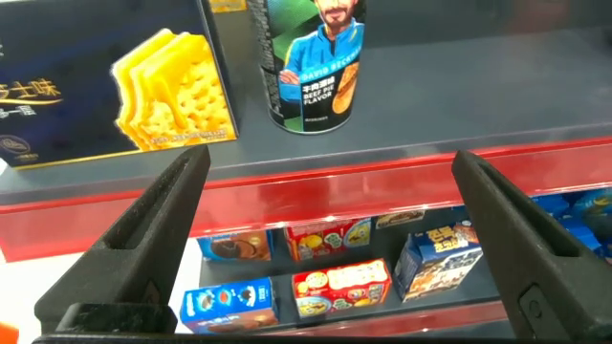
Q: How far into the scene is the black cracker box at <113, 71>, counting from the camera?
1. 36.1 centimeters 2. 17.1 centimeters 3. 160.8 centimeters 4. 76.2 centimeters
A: 2. 17.1 centimeters
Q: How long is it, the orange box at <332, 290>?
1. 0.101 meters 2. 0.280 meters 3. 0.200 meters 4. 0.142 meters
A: 4. 0.142 meters
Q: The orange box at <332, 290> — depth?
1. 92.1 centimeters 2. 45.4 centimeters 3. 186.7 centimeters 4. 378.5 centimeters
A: 2. 45.4 centimeters
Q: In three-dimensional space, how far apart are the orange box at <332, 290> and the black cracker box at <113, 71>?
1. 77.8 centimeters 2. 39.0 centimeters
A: 2. 39.0 centimeters
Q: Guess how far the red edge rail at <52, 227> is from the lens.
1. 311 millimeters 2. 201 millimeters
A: 2. 201 millimeters
